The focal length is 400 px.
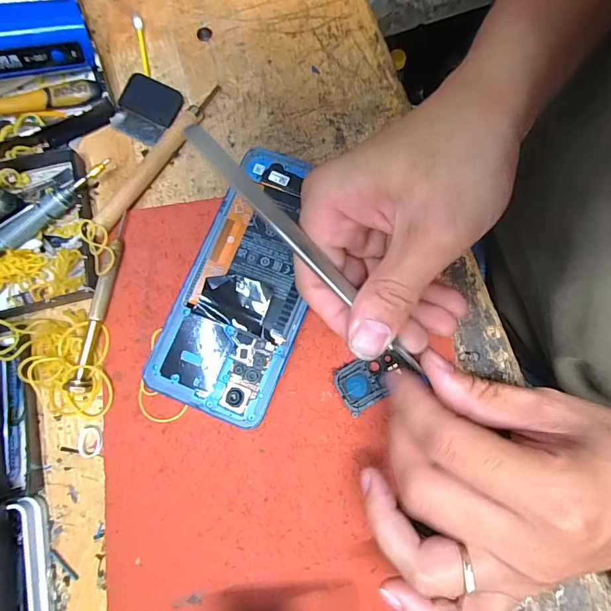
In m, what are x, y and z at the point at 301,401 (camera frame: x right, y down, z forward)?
(-0.002, 0.054, 0.226)

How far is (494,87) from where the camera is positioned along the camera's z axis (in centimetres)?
15.9

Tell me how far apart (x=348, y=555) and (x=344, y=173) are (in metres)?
0.188

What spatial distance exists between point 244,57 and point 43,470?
28.8cm

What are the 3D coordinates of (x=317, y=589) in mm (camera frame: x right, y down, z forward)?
(6, 145, 206)

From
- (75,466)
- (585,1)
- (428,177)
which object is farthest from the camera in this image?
(75,466)

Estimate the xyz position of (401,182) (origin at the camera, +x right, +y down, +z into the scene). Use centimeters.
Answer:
(3.8, -4.9, 15.9)

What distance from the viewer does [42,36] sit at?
9.58 inches

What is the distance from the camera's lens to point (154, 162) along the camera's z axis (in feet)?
0.830

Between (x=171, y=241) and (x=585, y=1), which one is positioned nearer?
(x=585, y=1)

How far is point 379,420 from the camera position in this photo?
22.1 cm

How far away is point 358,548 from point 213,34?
0.337 metres

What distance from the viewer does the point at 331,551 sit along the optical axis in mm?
209

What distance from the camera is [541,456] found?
0.503ft

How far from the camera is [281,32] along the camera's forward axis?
11.01 inches

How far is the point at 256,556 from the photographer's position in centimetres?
21.0

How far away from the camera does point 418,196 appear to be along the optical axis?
15.7cm

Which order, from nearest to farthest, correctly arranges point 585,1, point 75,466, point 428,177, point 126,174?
point 428,177 → point 585,1 → point 75,466 → point 126,174

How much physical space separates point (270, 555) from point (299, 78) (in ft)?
0.952

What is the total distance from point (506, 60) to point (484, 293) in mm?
120

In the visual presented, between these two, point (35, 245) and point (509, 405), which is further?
point (35, 245)

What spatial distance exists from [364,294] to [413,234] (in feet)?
0.109

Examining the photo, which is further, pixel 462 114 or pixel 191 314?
pixel 191 314
